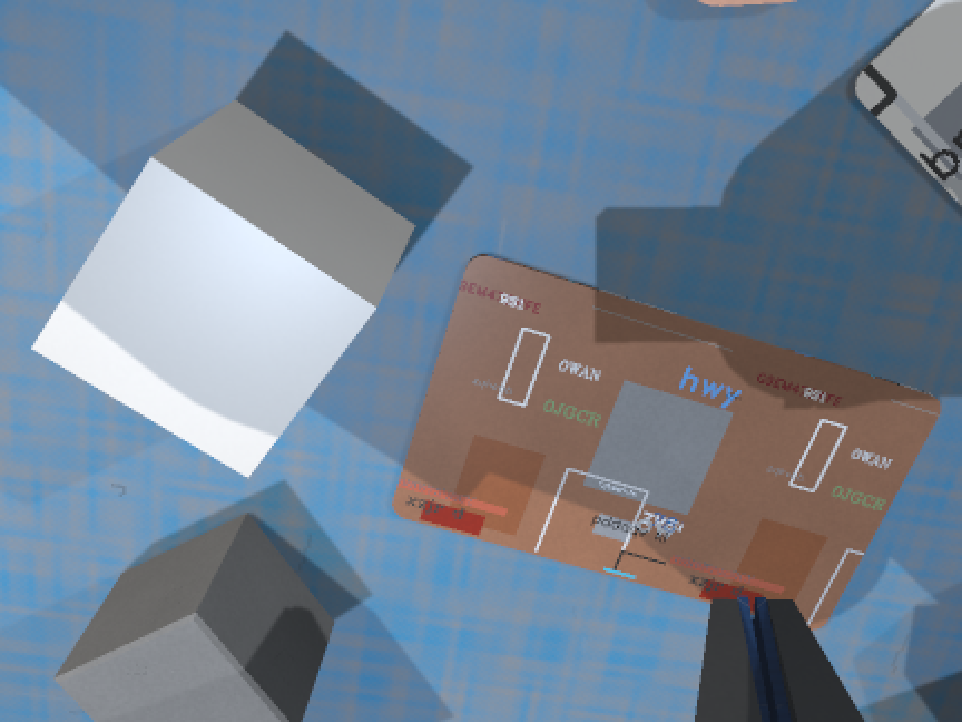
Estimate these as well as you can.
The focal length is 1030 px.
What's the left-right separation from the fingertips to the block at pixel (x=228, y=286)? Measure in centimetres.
6.8 cm left.

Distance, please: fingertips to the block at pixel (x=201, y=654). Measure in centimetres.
Around 8.9 cm.

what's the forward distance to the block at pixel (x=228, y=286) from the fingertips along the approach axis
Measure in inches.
Around 0.7 in.

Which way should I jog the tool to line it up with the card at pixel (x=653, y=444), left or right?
Left.

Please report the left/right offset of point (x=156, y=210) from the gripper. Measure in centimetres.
7.6 cm left.

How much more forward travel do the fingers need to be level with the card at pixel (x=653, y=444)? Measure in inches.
Around 2.1 in.

